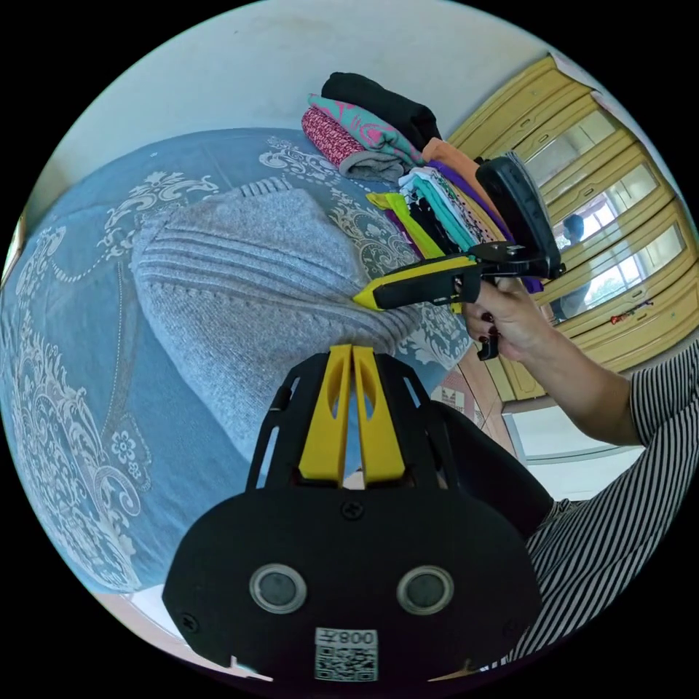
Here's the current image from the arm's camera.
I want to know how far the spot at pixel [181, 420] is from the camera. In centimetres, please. around 18.6cm
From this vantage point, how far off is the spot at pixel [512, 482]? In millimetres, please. around 275mm
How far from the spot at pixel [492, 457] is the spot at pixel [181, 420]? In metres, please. around 0.511m
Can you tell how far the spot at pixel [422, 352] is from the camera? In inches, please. around 15.6in
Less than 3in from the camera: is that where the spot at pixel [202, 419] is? nope
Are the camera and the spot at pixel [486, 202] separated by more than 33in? nope
